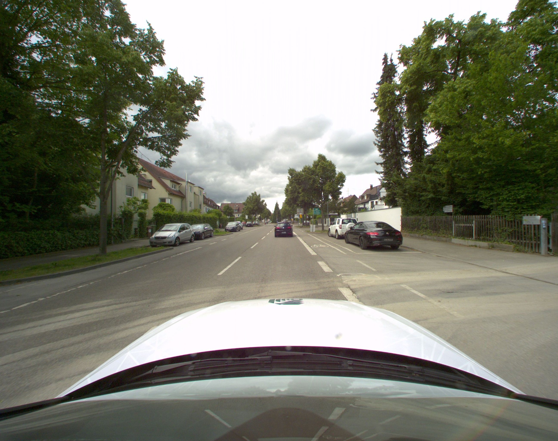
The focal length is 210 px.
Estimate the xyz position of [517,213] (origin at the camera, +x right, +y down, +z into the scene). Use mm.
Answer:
(9354, -225, 8324)

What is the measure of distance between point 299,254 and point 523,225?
8.45 metres

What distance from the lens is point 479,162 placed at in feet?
28.7

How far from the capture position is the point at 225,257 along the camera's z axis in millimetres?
8954

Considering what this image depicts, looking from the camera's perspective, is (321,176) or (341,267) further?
(321,176)

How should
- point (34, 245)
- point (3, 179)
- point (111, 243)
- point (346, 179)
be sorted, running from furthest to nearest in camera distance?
point (346, 179)
point (111, 243)
point (34, 245)
point (3, 179)

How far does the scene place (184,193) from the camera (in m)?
35.9

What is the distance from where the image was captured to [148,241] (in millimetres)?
16513

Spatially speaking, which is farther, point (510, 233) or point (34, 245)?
point (34, 245)

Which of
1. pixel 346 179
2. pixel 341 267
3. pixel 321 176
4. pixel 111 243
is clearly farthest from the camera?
pixel 321 176

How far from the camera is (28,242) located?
9637 mm

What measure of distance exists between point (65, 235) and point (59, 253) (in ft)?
4.45

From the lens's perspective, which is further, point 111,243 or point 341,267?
point 111,243

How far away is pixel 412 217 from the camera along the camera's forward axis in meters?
14.7

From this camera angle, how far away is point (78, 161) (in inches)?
336

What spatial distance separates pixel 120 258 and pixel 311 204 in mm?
38876

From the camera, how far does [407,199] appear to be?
1520cm

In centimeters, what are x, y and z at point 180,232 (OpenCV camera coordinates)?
(-734, 95, 1495)

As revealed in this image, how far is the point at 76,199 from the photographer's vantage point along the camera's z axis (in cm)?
1256

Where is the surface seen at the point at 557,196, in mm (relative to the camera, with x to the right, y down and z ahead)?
(11287, -921, 8576)

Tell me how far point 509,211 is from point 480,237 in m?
1.75

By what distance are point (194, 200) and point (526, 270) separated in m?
42.9

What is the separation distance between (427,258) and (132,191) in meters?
26.1
